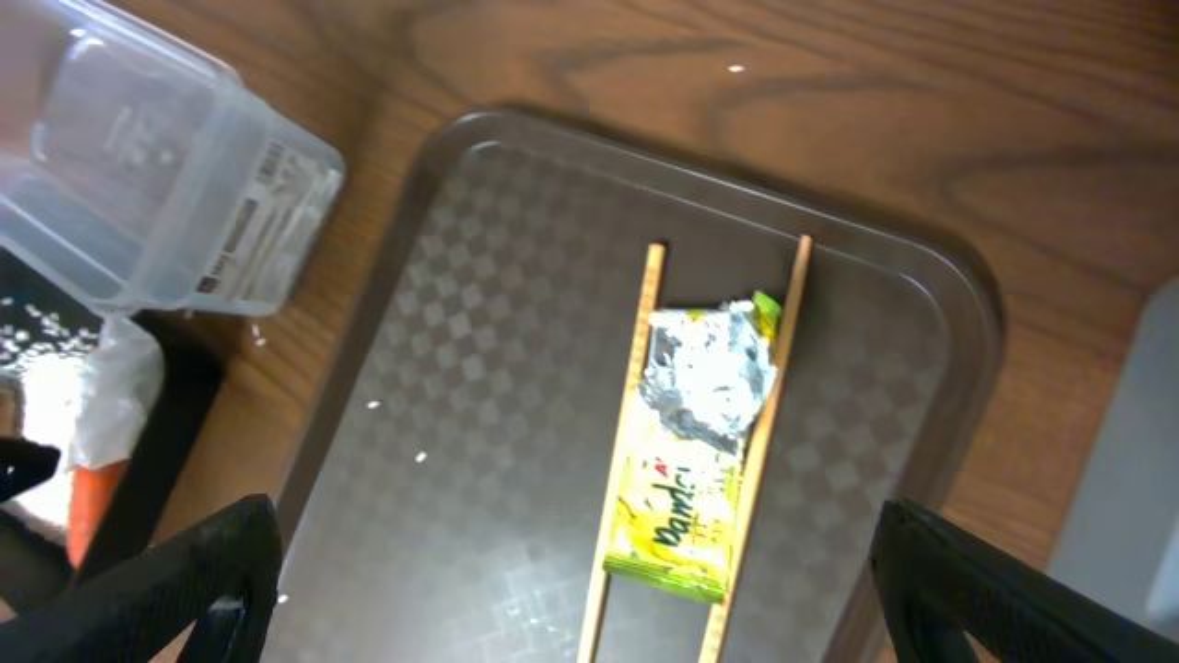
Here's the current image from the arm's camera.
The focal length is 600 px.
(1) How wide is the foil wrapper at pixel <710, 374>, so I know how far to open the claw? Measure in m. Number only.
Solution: 0.057
